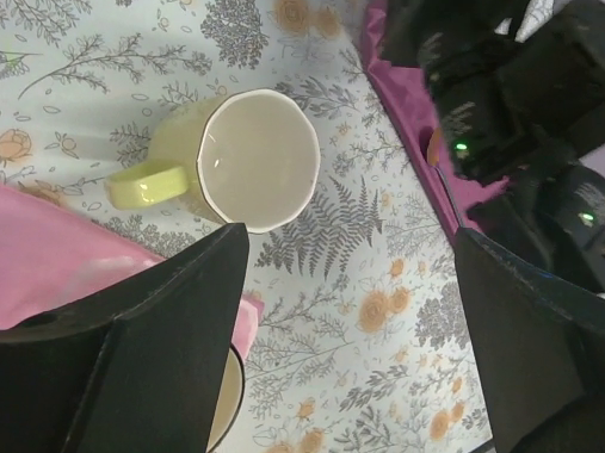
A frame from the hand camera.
How far are the fingers' ends from the pink placemat at (48, 258)? In millimeters, please. Reply in plain English. The pink placemat at (48, 258) is located 231 millimeters from the end effector's fingertips.
Looking at this frame, should the TCP go left to align with the cup at (236, 156)? (Y/N) Y
Please estimate how far the cup at (236, 156) lies ahead of the gripper tips along its pointing axis. In millimeters, please. Reply in plain English. The remaining forward travel before the fingers are even with the cup at (236, 156) is 151 millimeters.
